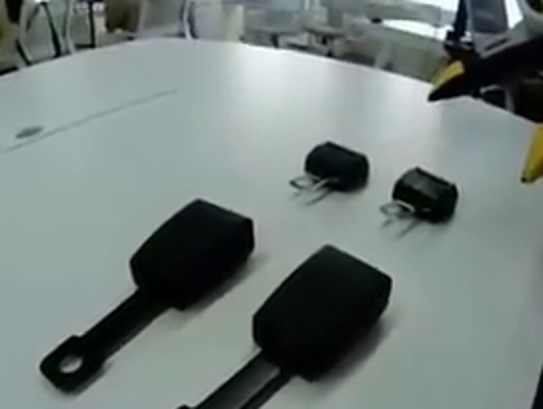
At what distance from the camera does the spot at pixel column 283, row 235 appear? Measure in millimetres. Approximately 312 mm
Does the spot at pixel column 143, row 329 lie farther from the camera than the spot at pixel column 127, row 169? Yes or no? No
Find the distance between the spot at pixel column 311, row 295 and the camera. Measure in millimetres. Approximately 218 mm
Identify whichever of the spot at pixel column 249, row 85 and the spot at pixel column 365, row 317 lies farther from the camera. The spot at pixel column 249, row 85
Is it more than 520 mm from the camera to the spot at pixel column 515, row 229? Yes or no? No
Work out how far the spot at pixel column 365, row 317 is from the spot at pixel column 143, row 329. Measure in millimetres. Approximately 123 mm
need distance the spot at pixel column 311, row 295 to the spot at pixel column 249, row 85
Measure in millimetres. Approximately 498 mm
